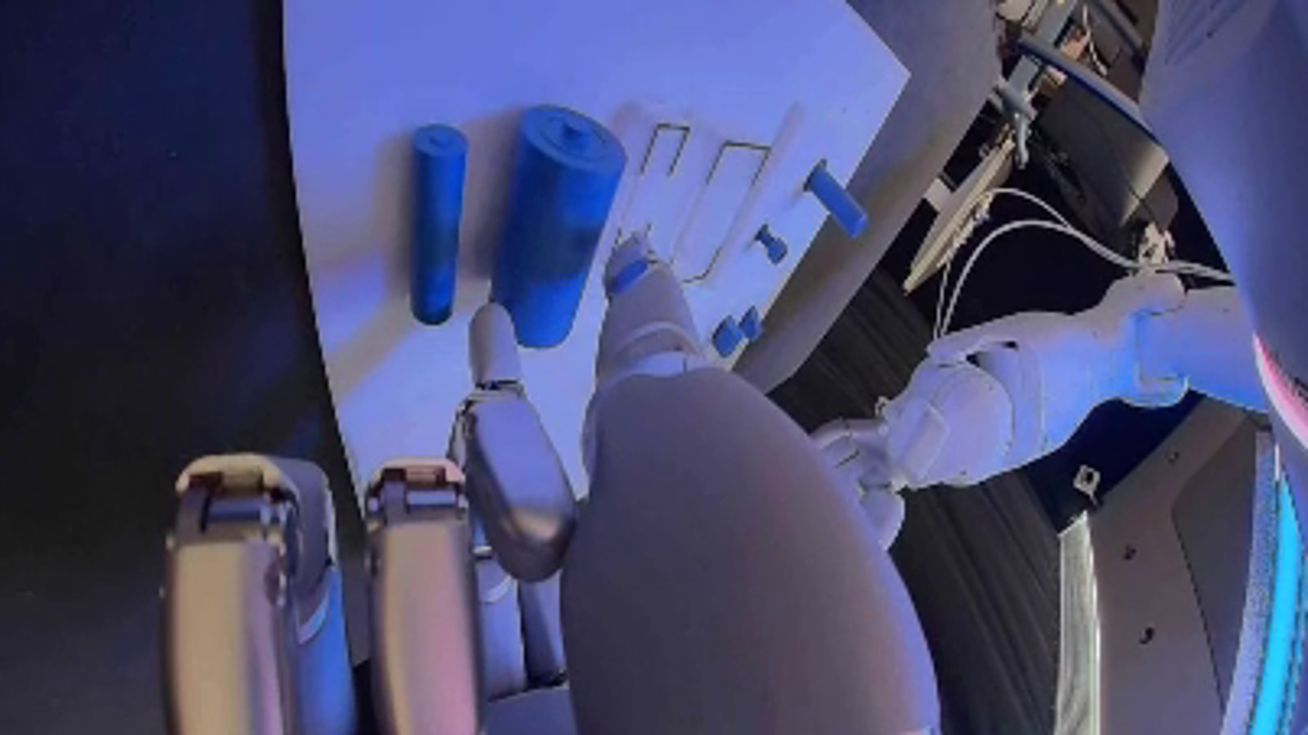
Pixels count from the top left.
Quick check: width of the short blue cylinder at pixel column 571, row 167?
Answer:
I'd put it at 2.7 centimeters.
